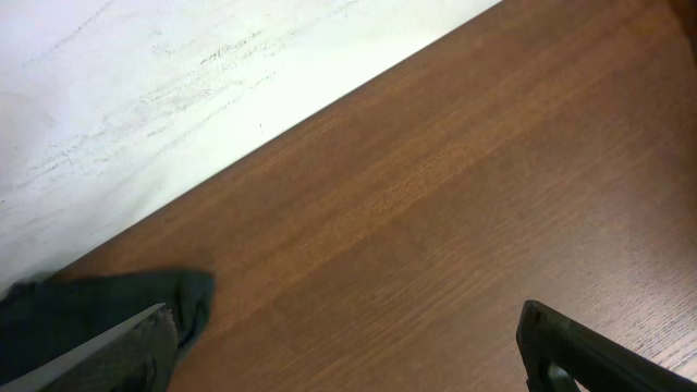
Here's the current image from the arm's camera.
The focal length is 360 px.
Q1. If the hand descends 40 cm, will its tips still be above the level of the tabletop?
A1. no

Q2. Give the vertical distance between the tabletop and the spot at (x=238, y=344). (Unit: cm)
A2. 0.0

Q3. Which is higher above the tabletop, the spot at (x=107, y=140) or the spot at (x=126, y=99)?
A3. spot at (x=126, y=99)

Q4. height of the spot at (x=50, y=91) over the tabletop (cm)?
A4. 18.4

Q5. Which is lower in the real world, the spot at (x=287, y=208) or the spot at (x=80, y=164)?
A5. spot at (x=287, y=208)

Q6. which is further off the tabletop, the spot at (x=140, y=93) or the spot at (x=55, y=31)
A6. spot at (x=55, y=31)

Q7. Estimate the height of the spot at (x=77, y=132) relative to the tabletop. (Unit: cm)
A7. 14.7

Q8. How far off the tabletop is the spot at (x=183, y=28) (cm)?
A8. 17.7

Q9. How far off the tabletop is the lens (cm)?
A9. 35.9

